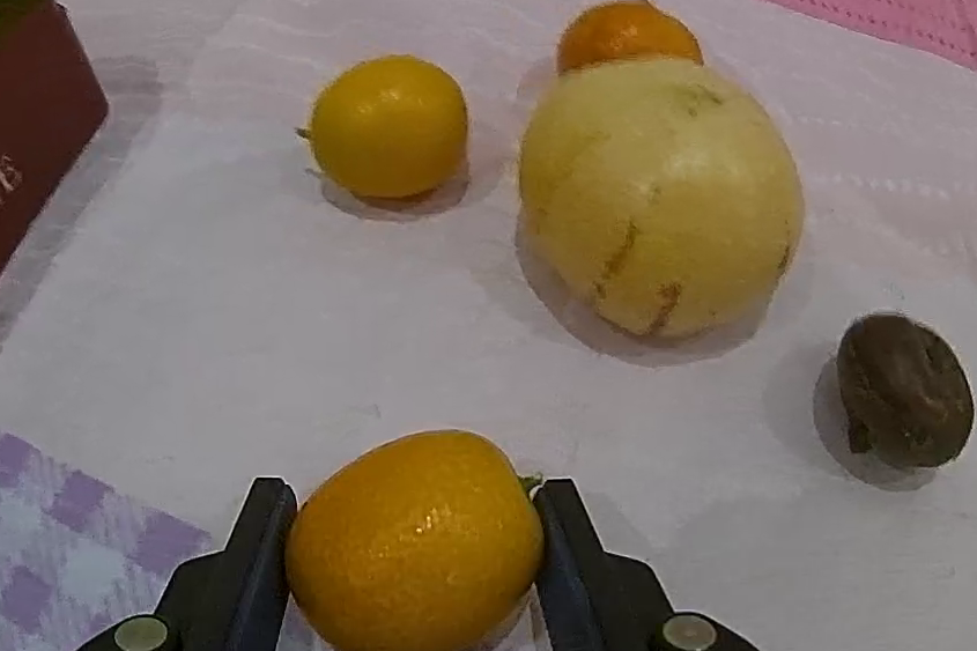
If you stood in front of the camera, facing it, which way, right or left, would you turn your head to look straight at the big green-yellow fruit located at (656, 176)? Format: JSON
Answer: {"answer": "left"}
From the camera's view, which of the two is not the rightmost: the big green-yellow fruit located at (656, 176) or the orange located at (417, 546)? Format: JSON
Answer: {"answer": "the orange"}
